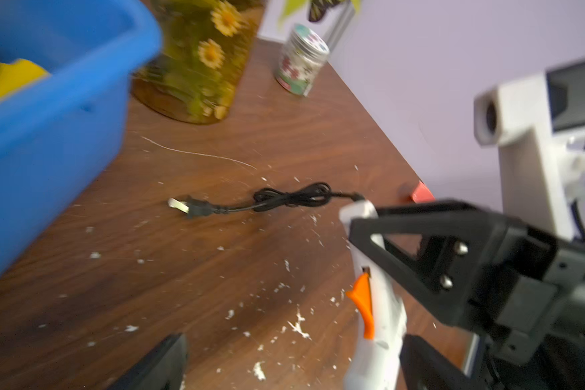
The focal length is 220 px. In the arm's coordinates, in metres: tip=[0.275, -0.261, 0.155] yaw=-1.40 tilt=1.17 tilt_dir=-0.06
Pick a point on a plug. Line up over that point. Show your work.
Plug: pixel (192, 207)
Spot straight below the gripper: (215, 365)
Offset right in the picture ≈ -0.053 m
Offset up in the picture ≈ 0.130 m
Picture right, in the arm's axes = (cos(yaw), sin(yaw)) = (cos(-1.40), sin(-1.40)) = (0.170, -0.985)
Picture up, in the arm's axes = (-sin(yaw), cos(yaw)) = (0.985, 0.170)
Move = offset right × picture right + offset up × picture up = -0.053 × (0.170, -0.985) + 0.130 × (0.985, 0.170) = (0.119, 0.074) m
New position = tip + move = (0.275, -0.261) + (0.119, 0.074) = (0.394, -0.187) m
Length of the move = √(0.119² + 0.074²) = 0.140 m
Lined up before the move (within 0.02 m)? 0.140 ≥ 0.02, so no
